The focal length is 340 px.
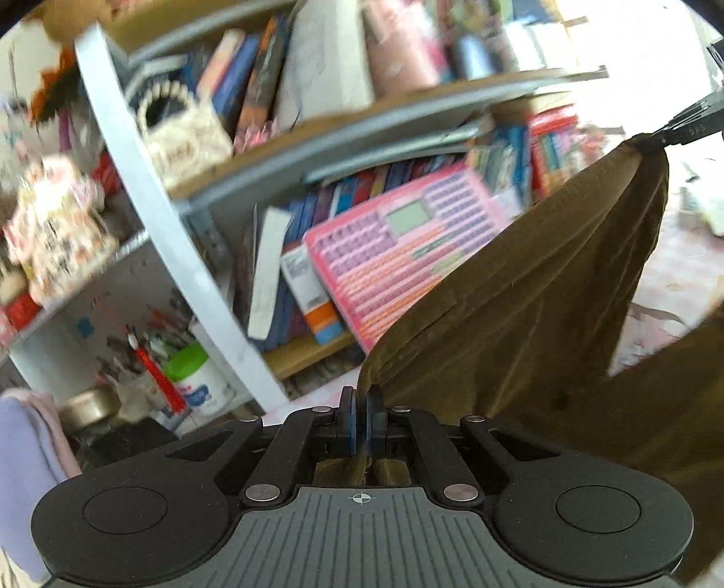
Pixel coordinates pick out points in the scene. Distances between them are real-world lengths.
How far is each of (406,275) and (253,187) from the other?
0.368 meters

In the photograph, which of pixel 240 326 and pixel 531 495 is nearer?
pixel 531 495

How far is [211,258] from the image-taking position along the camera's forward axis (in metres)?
0.616

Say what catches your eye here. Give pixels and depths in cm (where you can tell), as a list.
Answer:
- pink keyboard toy (398, 267): 46.6 cm
- pink-checked counter (678, 253)
- brown garment (520, 326)
- bookshelf (149, 213): 32.6 cm

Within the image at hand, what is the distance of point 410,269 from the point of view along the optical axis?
46.9 cm

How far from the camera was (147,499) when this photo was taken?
5.0 centimetres

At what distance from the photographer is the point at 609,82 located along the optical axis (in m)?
0.486

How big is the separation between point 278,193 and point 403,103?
0.315 meters

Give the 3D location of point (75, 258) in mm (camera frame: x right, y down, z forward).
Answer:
(-358, -67, 305)

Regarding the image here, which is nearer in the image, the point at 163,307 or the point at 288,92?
the point at 288,92

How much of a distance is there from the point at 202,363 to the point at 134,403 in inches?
6.80

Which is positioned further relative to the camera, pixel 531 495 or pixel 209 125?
pixel 209 125

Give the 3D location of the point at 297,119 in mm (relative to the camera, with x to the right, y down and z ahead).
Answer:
(-87, -254, 388)

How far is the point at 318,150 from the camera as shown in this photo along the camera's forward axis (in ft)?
1.616

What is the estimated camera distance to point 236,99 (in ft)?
1.255

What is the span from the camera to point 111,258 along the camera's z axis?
35.6 cm

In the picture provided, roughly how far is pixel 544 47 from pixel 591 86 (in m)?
0.268

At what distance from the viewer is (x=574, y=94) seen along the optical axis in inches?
22.33
